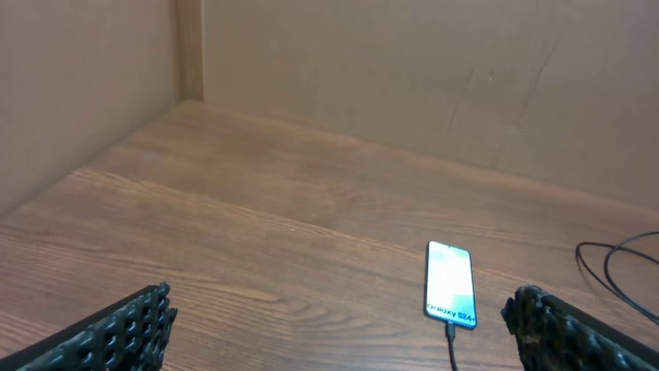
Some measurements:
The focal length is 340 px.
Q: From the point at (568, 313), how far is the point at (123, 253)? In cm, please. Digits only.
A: 56.0
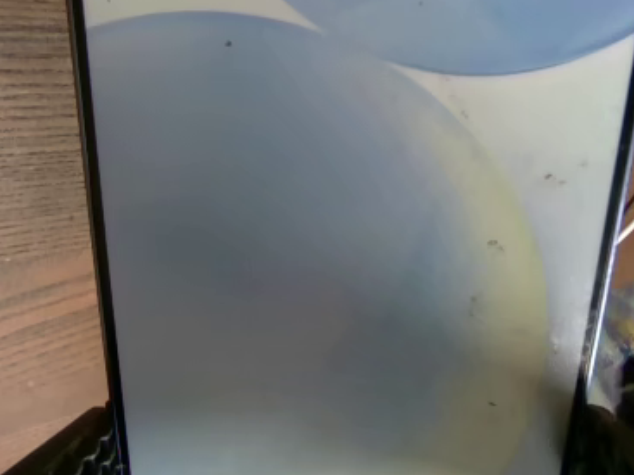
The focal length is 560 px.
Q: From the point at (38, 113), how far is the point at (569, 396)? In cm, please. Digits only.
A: 16.1
